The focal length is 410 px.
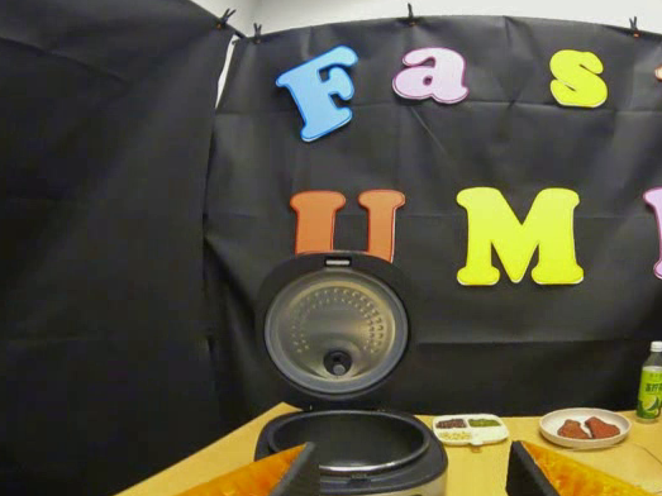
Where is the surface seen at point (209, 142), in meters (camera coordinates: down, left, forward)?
(-0.398, 0.423, 1.281)

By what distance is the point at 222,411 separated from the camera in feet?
3.968

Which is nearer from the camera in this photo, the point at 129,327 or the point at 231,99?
the point at 129,327

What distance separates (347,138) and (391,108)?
0.180 metres

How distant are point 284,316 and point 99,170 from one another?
0.781 metres

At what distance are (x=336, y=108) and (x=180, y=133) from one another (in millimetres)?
517

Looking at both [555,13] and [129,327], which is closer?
[129,327]

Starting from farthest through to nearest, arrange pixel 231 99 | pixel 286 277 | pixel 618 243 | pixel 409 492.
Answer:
pixel 231 99 → pixel 618 243 → pixel 286 277 → pixel 409 492

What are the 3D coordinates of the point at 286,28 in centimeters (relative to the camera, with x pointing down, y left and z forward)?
(-105.1, 24.9, 148.5)

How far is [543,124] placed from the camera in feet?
3.430

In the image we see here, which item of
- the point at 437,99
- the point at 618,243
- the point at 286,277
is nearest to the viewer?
the point at 286,277

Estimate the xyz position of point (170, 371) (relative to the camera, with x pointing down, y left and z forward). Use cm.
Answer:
(39.3, 49.4, 108.1)

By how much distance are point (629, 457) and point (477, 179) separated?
90.4 centimetres

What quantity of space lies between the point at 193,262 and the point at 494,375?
0.958 m

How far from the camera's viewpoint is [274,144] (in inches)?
51.23

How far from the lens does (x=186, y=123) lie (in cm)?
119.9

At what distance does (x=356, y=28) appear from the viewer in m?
1.303

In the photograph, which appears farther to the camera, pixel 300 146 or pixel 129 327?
pixel 300 146

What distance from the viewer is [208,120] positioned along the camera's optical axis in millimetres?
1277

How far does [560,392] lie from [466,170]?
777mm

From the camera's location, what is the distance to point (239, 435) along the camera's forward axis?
76.6cm

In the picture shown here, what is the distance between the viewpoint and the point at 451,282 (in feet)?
3.492

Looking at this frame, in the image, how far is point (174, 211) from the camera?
1161mm
